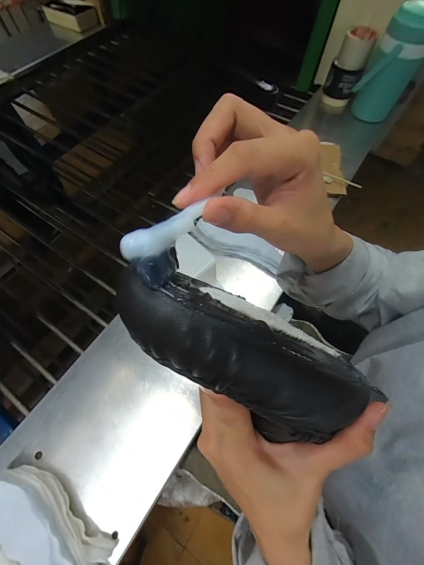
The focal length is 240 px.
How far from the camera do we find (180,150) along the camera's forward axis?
0.977m

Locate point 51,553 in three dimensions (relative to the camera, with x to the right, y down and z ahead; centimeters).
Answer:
(-19.5, 32.9, 29.5)

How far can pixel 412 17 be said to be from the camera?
53.4cm

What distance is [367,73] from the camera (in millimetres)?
681

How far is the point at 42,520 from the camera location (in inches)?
12.06

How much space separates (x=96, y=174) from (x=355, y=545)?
1.327 meters

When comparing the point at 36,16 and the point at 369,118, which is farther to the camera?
the point at 36,16

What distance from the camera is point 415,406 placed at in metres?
0.235

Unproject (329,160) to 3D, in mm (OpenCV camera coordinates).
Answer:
(329, -341, 680)

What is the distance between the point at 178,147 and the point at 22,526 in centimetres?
107.9

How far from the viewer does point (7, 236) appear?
0.934 metres

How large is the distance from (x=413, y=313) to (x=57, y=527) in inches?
20.13

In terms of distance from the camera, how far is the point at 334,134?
78.2 centimetres

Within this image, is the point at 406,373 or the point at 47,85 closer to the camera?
the point at 406,373

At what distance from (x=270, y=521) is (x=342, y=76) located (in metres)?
1.024

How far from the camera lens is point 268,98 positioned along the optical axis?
0.846m

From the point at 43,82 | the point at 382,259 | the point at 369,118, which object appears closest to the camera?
the point at 382,259

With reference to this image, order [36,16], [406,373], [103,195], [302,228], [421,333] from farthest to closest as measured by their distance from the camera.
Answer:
[36,16] → [103,195] → [421,333] → [406,373] → [302,228]

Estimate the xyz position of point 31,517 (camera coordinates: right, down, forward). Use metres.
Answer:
(-0.227, 0.296, 0.306)

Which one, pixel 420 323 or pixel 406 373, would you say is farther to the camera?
pixel 420 323

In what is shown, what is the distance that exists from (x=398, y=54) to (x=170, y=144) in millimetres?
723

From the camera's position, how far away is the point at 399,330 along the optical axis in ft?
0.979

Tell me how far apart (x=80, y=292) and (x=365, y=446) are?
32.56 inches
